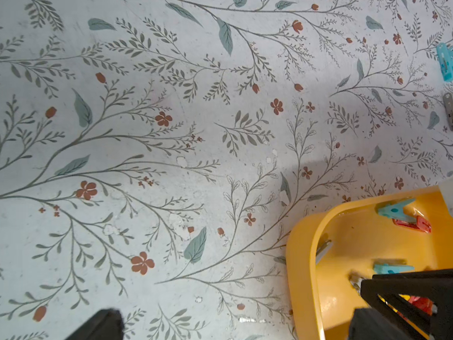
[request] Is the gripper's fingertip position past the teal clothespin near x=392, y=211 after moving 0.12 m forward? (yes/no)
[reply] no
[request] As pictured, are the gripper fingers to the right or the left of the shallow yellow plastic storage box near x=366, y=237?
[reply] left
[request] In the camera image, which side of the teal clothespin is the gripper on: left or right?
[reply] left
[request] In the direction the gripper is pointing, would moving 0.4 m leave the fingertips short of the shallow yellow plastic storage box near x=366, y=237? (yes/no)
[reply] no
